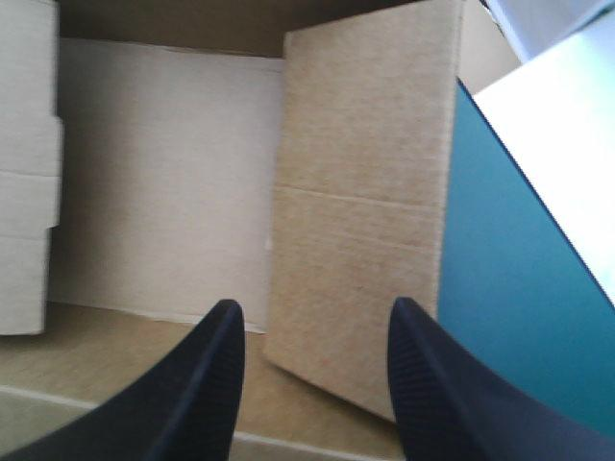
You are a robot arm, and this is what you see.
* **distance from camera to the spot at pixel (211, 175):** 31.9cm.
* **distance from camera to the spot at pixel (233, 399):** 10.7cm.
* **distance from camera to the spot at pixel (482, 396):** 7.6cm.
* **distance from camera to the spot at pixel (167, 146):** 32.3cm.
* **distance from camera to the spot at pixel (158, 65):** 32.4cm.
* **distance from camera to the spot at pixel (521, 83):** 34.9cm.
